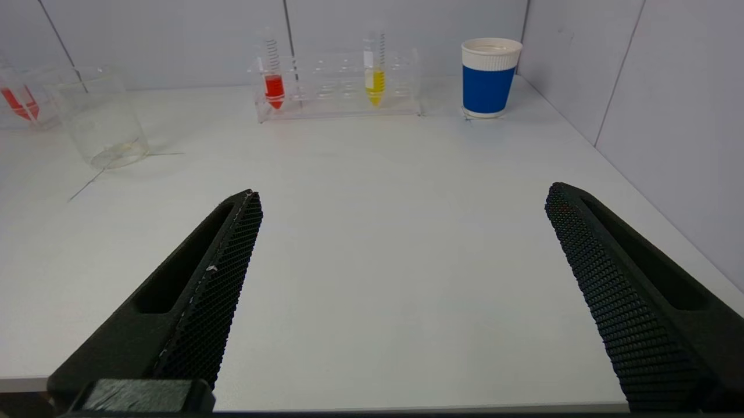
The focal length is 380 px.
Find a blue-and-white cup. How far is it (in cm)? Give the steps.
Location: (489, 93)
Edge pixels: (492, 38), (492, 117)
Size in the image = 117 - 38 = 79 px
True size ~ 11.0 cm
Distance = focal length * true size / size in the image = 380 * 11.0 / 79 = 52.9 cm
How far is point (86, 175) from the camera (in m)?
0.450
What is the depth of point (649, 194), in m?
0.363
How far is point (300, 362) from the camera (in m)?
0.241
